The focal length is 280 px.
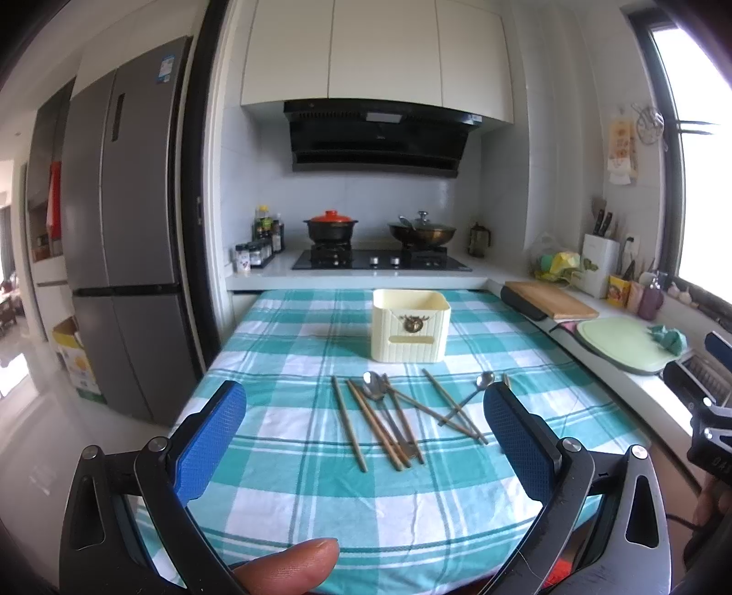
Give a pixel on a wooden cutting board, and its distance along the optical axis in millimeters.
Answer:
[551, 299], 763 millimeters

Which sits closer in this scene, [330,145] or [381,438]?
[381,438]

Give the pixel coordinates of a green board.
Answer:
(622,341)

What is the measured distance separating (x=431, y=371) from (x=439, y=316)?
0.386ft

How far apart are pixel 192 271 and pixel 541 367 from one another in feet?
3.664

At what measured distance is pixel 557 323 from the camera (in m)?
0.634

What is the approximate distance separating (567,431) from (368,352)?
1.490 feet

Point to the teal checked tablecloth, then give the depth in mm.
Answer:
[282,348], 634 mm

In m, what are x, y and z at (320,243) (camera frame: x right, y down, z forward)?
(-0.194, -0.267, 1.244)

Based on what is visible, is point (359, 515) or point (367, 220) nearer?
point (359, 515)

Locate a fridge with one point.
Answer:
(123, 229)

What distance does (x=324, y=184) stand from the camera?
1.420 metres

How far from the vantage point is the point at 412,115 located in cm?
102.1

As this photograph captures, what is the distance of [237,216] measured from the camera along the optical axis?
3.529 feet

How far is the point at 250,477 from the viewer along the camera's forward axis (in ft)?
0.994

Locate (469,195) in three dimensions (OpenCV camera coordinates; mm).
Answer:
(615, -626, 1486)

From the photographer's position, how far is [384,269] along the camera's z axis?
1.108 metres

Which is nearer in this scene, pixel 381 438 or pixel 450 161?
pixel 381 438

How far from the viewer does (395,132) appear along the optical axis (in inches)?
46.65

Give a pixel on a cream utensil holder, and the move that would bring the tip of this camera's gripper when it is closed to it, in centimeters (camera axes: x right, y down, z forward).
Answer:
(408, 325), offset (9.0, 0.9, 42.9)

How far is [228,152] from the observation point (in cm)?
89.1

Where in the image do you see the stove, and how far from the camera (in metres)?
[380, 261], 1.231 metres

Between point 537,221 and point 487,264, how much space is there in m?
0.338
